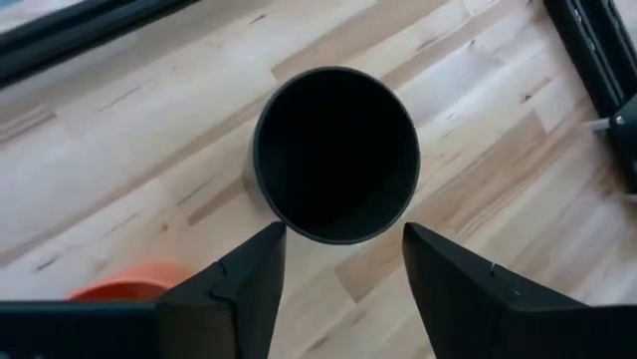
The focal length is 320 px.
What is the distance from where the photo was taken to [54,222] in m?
0.213

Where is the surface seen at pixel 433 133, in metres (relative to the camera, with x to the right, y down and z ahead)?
(0.109, -0.048, 0.312)

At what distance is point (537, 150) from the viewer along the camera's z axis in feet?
1.169

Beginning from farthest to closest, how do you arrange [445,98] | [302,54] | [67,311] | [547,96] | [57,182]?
1. [547,96]
2. [445,98]
3. [302,54]
4. [57,182]
5. [67,311]

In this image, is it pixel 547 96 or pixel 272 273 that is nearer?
pixel 272 273

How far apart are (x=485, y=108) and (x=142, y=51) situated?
1.047ft

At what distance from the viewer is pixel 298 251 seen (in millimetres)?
263

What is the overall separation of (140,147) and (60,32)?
0.282ft

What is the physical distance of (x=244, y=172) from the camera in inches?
9.96

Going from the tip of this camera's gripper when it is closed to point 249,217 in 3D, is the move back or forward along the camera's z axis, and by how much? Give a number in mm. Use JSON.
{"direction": "forward", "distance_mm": 143}

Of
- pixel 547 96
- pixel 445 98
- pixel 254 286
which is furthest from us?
pixel 547 96

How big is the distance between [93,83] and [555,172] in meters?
0.453

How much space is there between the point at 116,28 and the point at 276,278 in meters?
0.230

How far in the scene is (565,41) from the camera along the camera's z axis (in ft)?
1.234

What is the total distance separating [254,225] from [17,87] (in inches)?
7.10

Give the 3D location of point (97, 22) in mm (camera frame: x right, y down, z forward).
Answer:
(-150, -107, 214)

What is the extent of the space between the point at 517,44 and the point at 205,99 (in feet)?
1.107

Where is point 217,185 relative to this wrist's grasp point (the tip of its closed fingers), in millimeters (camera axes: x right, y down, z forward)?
(-89, -16, 137)

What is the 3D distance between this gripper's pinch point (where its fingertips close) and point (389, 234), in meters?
0.191

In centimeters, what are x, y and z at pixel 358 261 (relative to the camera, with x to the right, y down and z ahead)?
(3.3, 6.9, 28.0)

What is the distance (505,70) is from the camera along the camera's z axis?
34.7 centimetres

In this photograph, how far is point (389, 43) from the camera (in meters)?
0.301

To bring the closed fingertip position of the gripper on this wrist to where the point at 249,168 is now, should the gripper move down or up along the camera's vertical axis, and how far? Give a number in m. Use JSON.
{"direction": "up", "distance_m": 0.030}

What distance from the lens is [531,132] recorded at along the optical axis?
0.355m

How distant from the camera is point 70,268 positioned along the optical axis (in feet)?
0.702

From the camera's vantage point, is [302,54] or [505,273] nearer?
[505,273]

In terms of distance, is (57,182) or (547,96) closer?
(57,182)
